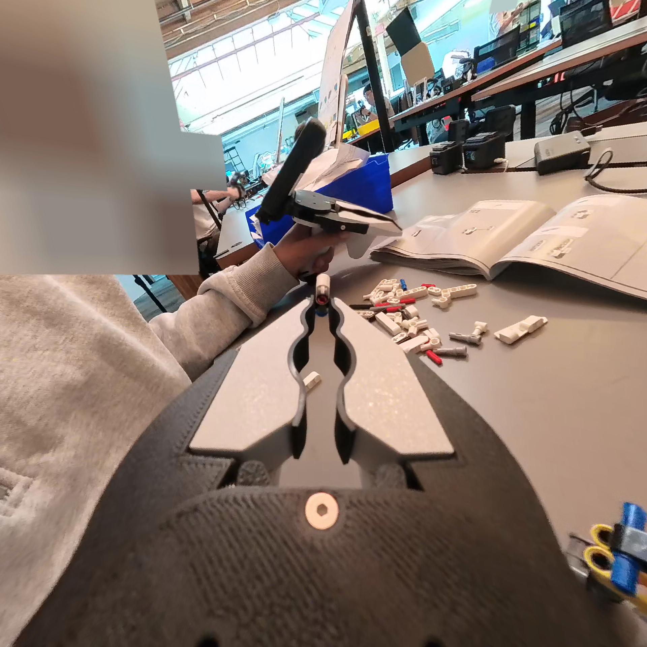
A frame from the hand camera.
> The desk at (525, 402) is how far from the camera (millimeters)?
approximately 168 mm
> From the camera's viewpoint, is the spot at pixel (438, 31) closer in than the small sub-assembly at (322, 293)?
no
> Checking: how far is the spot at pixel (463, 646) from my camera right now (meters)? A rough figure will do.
approximately 0.04 m
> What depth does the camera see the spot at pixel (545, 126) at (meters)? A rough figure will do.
approximately 3.00 m
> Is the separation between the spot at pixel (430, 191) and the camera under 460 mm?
no
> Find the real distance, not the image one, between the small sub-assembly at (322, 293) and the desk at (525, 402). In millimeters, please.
approximately 144 mm
